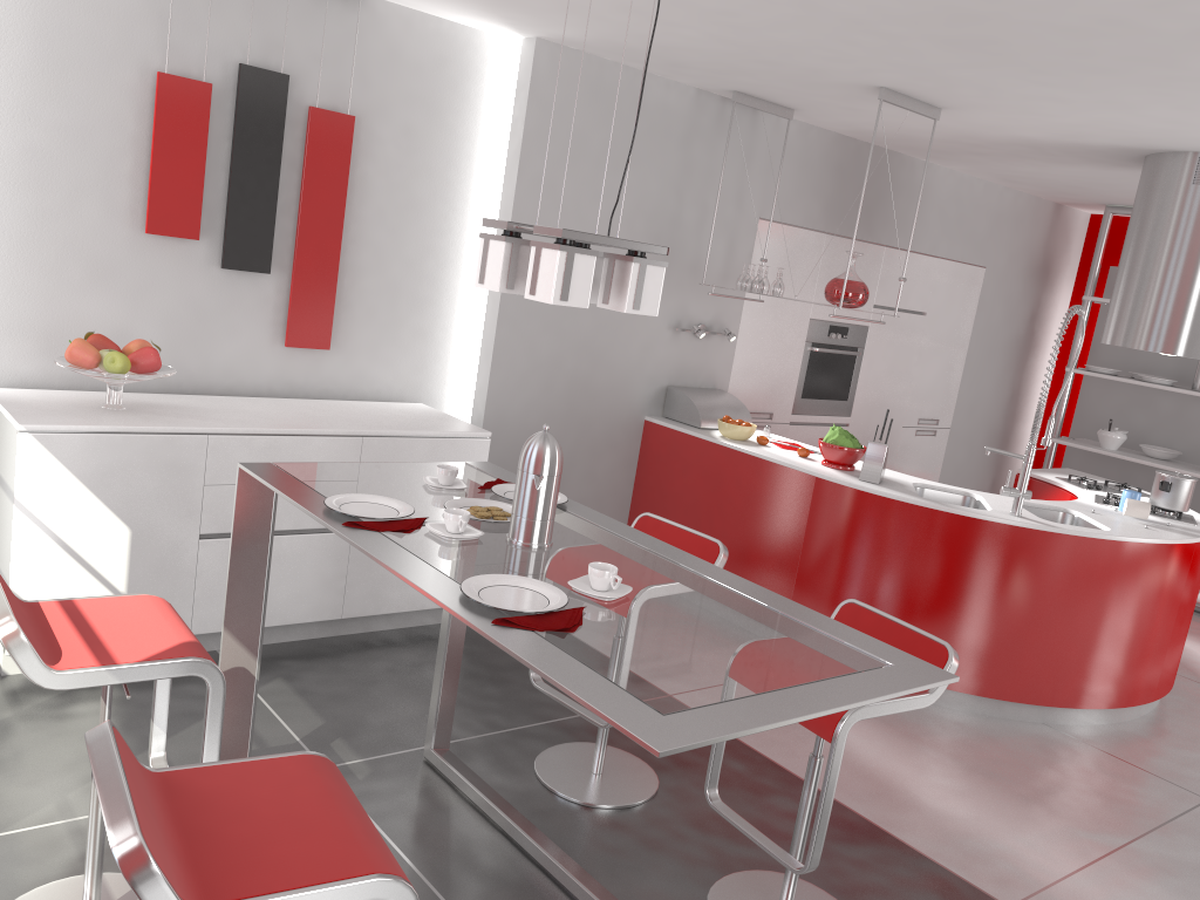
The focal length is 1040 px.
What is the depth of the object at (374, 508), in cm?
251.4
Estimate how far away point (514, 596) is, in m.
2.05
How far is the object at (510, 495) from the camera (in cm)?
289.1
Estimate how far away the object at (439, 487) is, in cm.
287.8
